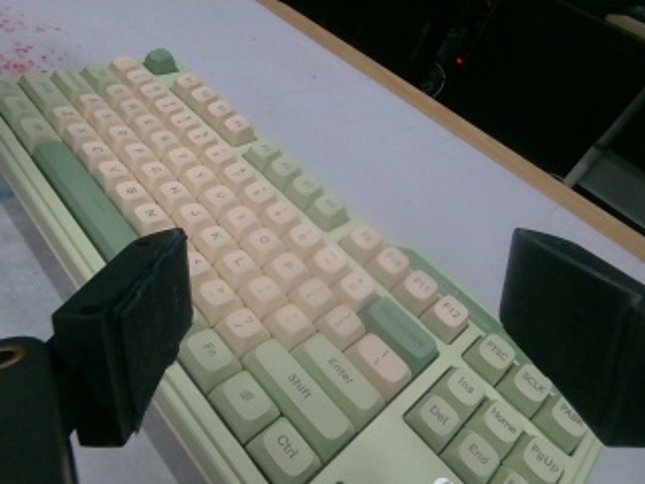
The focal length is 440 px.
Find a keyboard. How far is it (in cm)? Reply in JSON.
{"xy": [349, 378], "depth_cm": 17.8}
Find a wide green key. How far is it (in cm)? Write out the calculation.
Position in the image: (388, 319)
Opposite edges: (370, 305), (430, 362)
Apparent span = sqrt((430 - 370)^2 + (362 - 305)^2) = 83 px
Real span: about 3.6 cm
Depth = focal length * real span / apparent span = 440 * 3.6 / 83 = 19.1 cm
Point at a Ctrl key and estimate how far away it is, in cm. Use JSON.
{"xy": [281, 450], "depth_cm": 15.2}
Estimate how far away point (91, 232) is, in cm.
20.3
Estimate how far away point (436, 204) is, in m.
0.35
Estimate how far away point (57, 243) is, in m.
0.20
